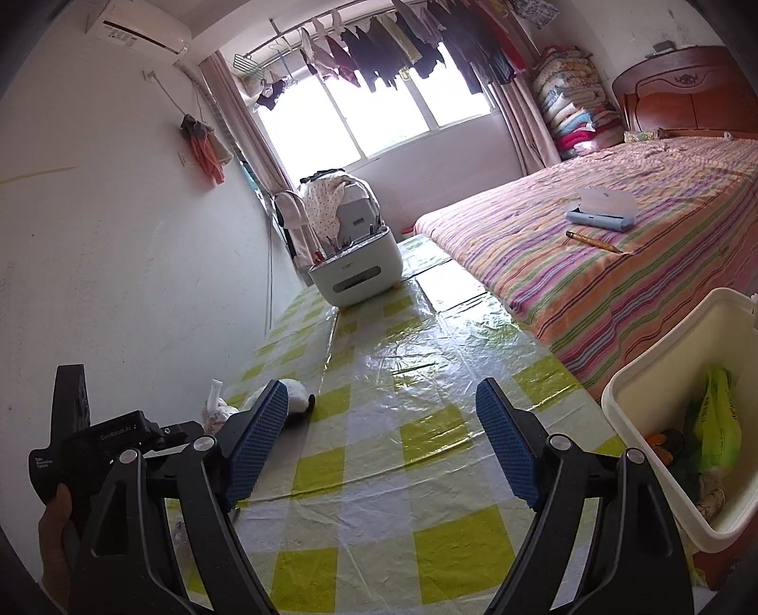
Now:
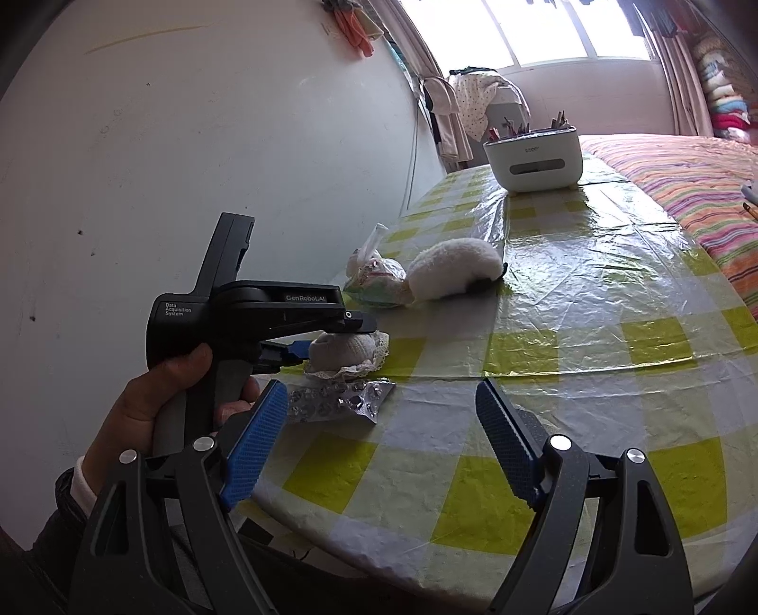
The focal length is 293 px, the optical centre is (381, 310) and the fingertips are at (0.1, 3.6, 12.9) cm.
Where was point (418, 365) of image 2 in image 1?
[253, 492]
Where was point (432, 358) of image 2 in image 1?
[262, 485]
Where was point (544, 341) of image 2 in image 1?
[335, 458]
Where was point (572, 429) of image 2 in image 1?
[349, 524]
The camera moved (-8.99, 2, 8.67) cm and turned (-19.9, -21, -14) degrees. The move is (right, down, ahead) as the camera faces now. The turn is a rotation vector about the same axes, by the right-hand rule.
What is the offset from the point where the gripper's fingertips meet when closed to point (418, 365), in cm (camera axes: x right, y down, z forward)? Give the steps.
Match in image 1: (253, 492)
Lens distortion: too large to triangulate
Depth by eye ~ 23.4 cm
Right of the camera = (x - centre x) * depth / focal length = (418 - 381) * 23.4 / 293 = 3.0 cm
Down from the camera = (y - centre y) * depth / focal length = (365 - 310) * 23.4 / 293 = 4.4 cm
Offset = (right, down, depth) - fingertips = (3.0, 4.4, 23.4) - (0.1, 3.6, 12.9) = (2.9, 0.8, 10.5) cm
Between the fingers? no
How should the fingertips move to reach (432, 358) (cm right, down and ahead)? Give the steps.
Match in image 1: (262, 485)
Lens distortion: too large to triangulate
Depth by eye ~ 23.4 cm
Right of the camera ~ 4.2 cm
Down from the camera ~ 4.0 cm
Offset = (right, down, depth) - fingertips = (4.2, 4.0, 23.4) - (0.1, 3.6, 12.9) = (4.1, 0.4, 10.5) cm
Between the fingers? no
